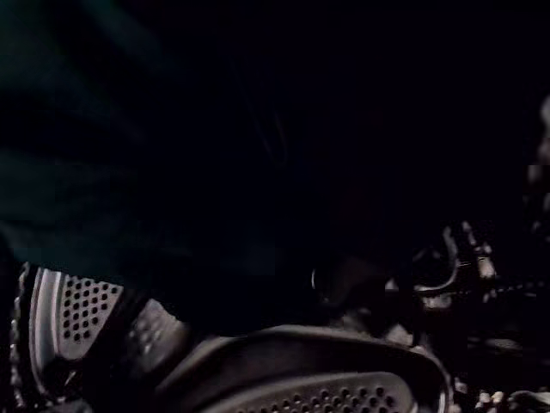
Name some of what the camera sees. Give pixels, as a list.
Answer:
- clothes [77, 173]

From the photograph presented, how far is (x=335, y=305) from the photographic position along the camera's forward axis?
0.101 meters

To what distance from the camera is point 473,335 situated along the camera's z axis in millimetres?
96

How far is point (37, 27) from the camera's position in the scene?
4.3 cm

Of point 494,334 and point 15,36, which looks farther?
point 494,334

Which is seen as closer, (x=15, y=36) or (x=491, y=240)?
(x=15, y=36)

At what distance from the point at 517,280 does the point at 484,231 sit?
0.020 m

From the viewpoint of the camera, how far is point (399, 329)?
110mm

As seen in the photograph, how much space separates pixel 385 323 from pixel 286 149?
0.087m

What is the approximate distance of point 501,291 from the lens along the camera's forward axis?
0.310 feet

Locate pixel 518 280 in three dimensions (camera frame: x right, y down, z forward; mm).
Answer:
(84, 23, 92)

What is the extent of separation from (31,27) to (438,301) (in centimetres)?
13.9

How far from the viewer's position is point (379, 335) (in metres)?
0.113

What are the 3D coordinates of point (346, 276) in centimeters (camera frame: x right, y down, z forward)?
(2.5, 2.3, 9.8)

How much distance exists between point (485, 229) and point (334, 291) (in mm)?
61

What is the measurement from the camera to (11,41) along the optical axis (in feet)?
0.139

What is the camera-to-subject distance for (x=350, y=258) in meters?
0.096

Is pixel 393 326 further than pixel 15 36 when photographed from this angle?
Yes
